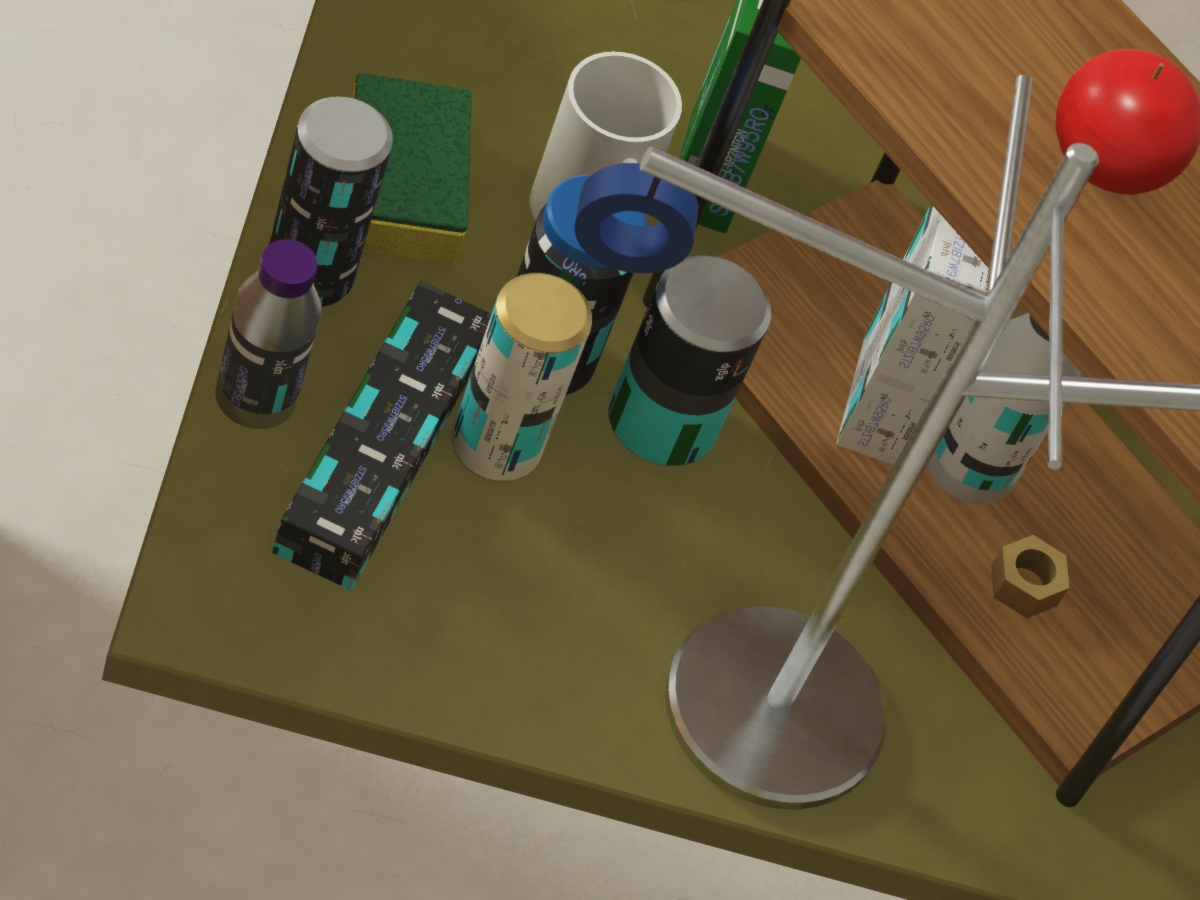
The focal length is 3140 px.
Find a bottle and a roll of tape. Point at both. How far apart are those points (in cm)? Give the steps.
Bottle: pixel (270, 338), depth ≈ 169.7 cm
Roll of tape: pixel (633, 240), depth ≈ 145.7 cm
Offset in the image plane ≈ 19.7 cm
Depth offset = 169.7 - 145.7 = 24.0 cm
Straight-line distance = sqrt(offset in the image plane^2 + depth offset^2) = sqrt(19.7^2 + 24.0^2) = 31.0 cm
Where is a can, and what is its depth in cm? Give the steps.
Pixel: (689, 360)
Edges: (636, 336), (740, 385)
Size in the image = sqrt((740 - 636)^2 + (385 - 336)^2) = 115 px
Actual size ≈ 6.4 cm
Depth = focal length * actual size / size in the image = 3140 * 6.4 / 115 = 174.7 cm
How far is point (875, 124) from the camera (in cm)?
164.8
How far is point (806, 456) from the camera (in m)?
1.824
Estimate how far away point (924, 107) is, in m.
1.651
